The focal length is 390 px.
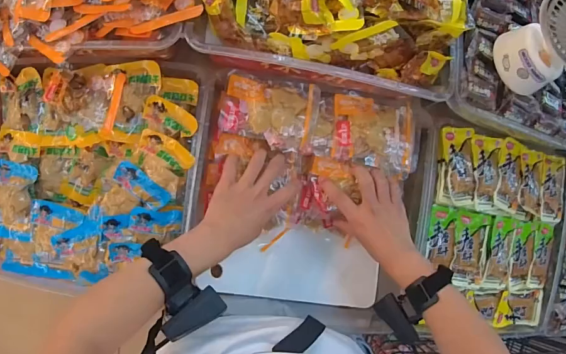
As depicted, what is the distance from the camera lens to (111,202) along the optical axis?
1.461 ft

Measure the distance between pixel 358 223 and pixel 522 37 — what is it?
296mm

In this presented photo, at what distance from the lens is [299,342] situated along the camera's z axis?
380 mm

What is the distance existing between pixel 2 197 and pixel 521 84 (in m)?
0.658

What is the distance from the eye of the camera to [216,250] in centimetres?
39.7

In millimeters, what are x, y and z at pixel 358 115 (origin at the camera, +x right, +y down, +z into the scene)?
(92, -75, 462)

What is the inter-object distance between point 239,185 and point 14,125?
317mm

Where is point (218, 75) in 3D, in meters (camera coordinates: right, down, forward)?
(-0.078, -0.125, 0.461)

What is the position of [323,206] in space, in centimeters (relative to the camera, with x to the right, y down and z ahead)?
(5.2, 3.8, 49.9)

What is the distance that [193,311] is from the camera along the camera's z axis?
0.363 m

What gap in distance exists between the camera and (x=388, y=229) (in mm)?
456

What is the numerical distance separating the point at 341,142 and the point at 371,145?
39 mm

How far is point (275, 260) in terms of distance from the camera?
0.544 m

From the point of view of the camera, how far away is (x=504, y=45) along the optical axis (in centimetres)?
36.6

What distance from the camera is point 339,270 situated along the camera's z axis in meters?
0.552

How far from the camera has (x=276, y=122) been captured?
1.482 feet
